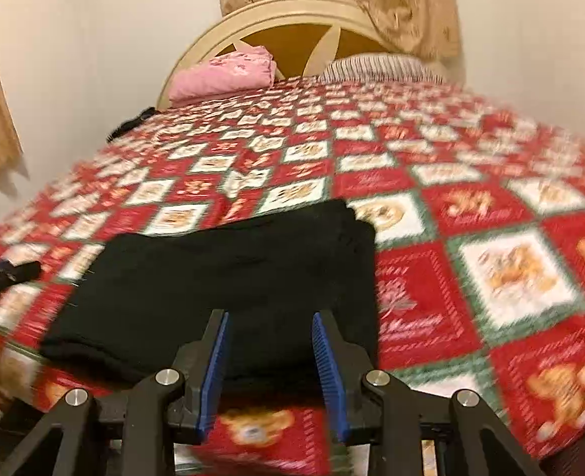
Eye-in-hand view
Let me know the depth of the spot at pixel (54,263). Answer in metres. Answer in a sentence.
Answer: The distance from the camera to the spot at pixel (54,263) is 0.34 meters.
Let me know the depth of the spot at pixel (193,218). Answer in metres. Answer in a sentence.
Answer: The distance between the lens and the spot at pixel (193,218) is 0.39 meters.
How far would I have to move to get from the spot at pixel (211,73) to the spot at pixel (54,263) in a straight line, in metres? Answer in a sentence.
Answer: Between the spot at pixel (211,73) and the spot at pixel (54,263), the distance is 1.37 meters.
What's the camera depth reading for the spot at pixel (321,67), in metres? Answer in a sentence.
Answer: The distance between the lens and the spot at pixel (321,67) is 1.63 meters.
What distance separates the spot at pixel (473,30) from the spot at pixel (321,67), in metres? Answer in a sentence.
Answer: The real-world distance between the spot at pixel (473,30) and the spot at pixel (321,67) is approximately 1.03 meters.
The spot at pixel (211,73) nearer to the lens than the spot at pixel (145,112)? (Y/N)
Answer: Y.
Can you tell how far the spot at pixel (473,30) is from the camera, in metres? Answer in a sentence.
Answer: From the viewpoint of this photo, the spot at pixel (473,30) is 1.34 meters away.
